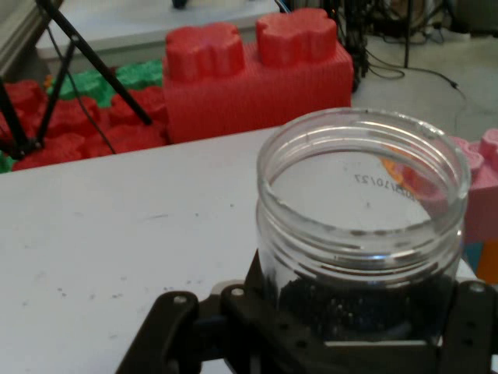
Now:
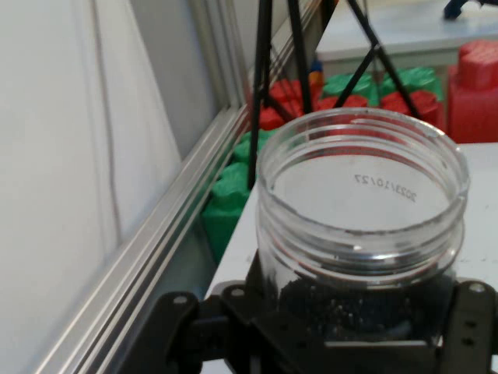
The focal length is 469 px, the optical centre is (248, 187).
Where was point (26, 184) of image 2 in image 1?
out of view
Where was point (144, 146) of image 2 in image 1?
out of view
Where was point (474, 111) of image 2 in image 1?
[188, 105]
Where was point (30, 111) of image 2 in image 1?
out of view
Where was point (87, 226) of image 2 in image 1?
out of view
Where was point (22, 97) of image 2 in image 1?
out of view
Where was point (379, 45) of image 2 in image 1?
[78, 38]
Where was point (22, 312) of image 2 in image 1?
out of view
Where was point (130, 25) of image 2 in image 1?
out of view
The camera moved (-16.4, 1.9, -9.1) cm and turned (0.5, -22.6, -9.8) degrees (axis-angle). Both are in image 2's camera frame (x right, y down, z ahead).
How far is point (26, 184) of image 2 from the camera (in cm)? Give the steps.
Same point in image 1: out of view, so can't triangulate
Depth by eye ≈ 60.7 cm
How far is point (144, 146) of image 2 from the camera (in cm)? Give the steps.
Same point in image 1: out of view, so can't triangulate
Depth by eye ≈ 86.2 cm
